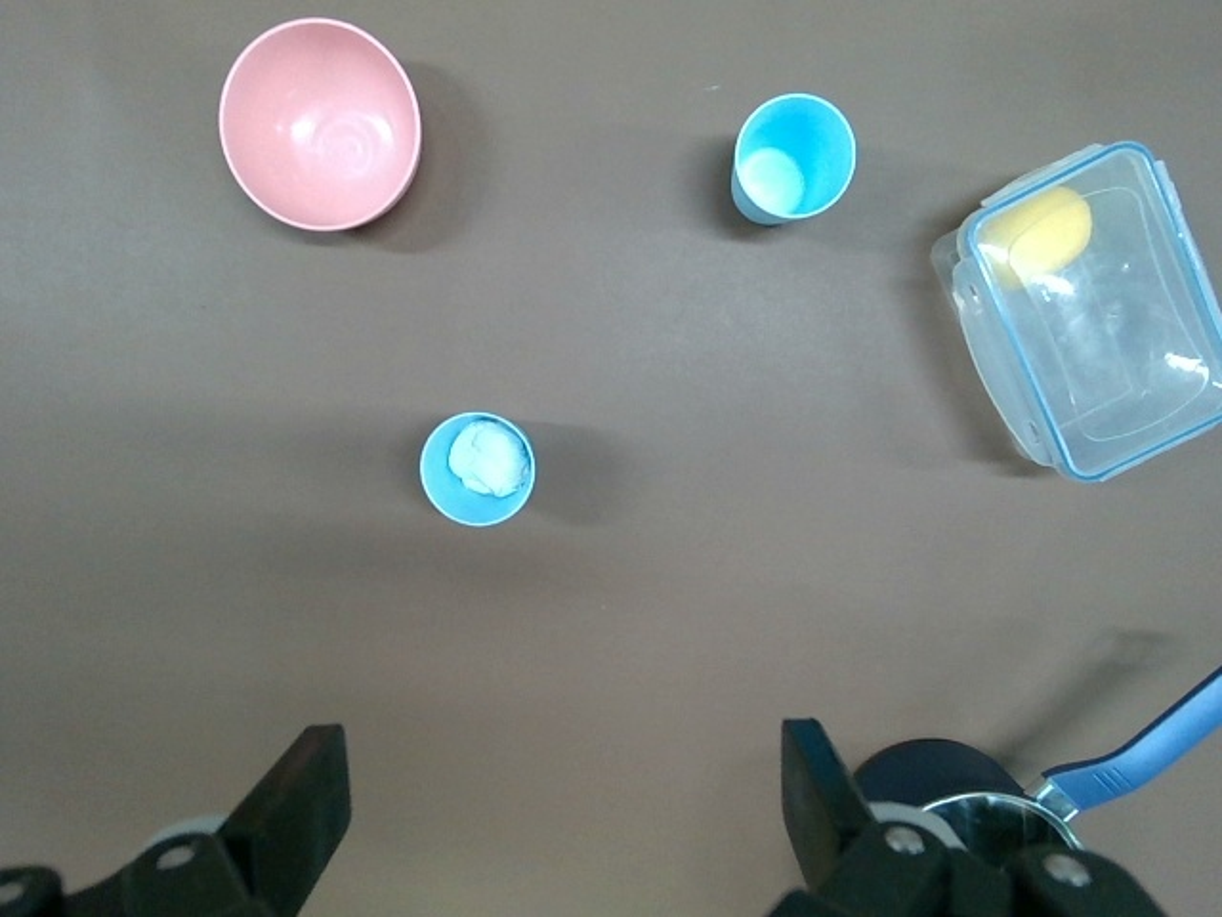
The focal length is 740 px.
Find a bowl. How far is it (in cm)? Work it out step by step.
Position in the image: (319, 109)
Edge pixels: (220, 124), (419, 124)
Span in the image = 419 - 220 = 199 px
Real span: about 13.2 cm
Distance from the camera = focal length * real span / span in the image = 740 * 13.2 / 199 = 49.1 cm
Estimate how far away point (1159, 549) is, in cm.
58.1
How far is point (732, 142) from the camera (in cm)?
53.8
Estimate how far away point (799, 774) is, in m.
0.131
